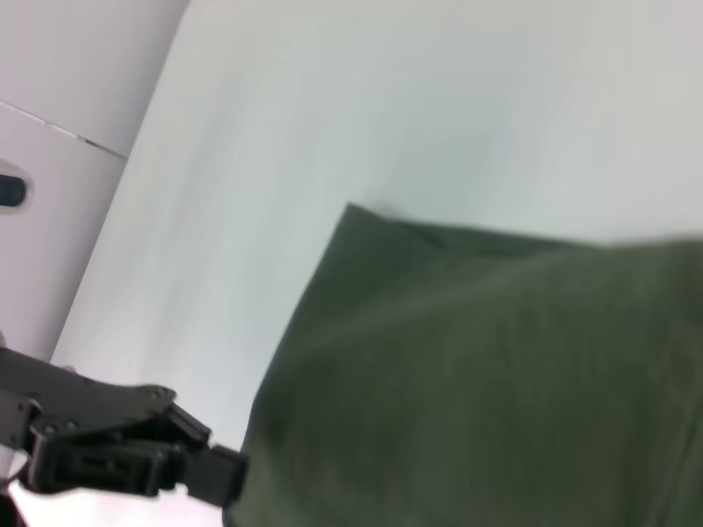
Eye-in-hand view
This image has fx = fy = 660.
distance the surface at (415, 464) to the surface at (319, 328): 12.0 cm
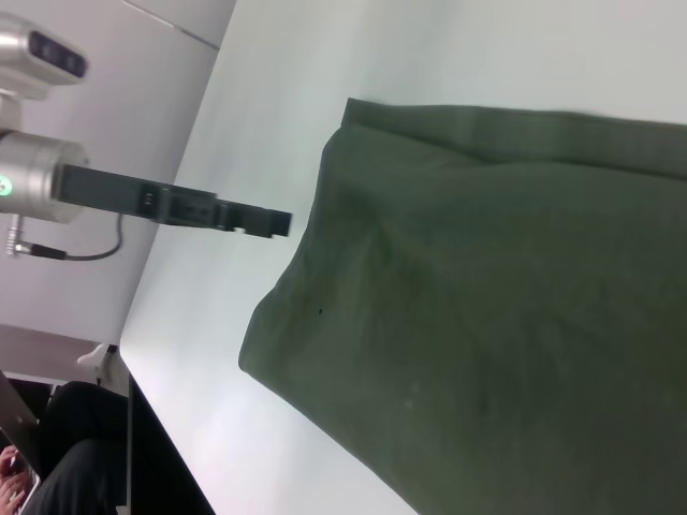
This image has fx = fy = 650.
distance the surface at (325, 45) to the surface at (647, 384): 41.7 cm
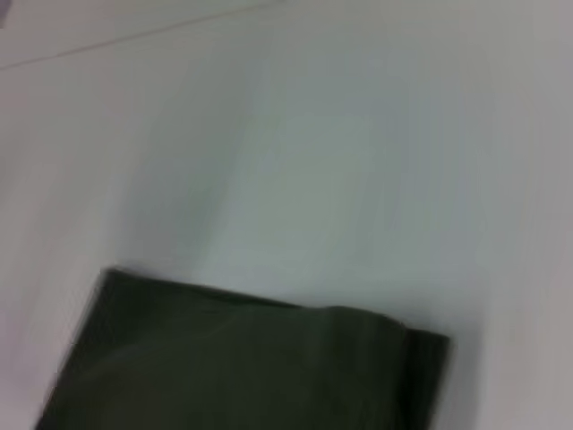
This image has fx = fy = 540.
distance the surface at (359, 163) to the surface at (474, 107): 7.1 cm
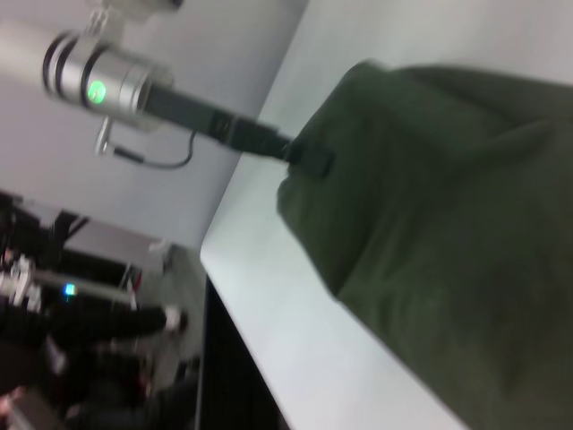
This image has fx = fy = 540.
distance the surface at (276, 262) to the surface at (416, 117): 23.9 cm
